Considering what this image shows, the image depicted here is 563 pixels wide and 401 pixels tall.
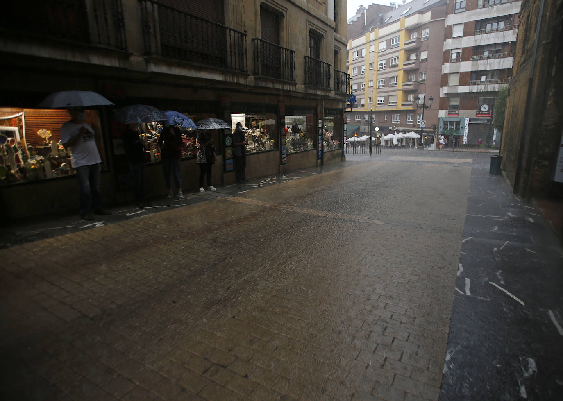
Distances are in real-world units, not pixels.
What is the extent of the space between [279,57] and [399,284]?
11385 mm

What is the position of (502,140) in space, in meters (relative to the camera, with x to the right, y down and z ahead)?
(11.59, -3.15, 16.80)

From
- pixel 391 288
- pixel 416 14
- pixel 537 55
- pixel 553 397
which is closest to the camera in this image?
pixel 553 397

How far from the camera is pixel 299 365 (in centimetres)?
268

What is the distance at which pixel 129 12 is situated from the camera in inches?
295

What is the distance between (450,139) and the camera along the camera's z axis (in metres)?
40.6

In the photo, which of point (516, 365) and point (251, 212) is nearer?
point (516, 365)

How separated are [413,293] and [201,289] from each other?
256cm

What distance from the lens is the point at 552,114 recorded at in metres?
8.25

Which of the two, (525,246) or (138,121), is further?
(138,121)

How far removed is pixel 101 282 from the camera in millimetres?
4039

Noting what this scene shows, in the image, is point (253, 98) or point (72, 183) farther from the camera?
point (253, 98)

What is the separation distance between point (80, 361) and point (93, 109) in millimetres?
6068

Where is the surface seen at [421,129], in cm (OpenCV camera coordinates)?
(1594, -812, 3656)

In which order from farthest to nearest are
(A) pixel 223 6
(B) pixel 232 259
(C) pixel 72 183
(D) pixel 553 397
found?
(A) pixel 223 6
(C) pixel 72 183
(B) pixel 232 259
(D) pixel 553 397

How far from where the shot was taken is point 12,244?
16.9 feet

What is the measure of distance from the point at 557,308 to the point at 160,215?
6.76m

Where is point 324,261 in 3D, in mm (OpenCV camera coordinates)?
(634, 897, 4750)

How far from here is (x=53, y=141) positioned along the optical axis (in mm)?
6723

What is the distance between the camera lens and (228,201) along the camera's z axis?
8.52 m

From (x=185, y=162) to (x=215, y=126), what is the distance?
4.70 feet

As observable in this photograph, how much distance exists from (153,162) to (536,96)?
33.8ft

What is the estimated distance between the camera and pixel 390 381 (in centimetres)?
251
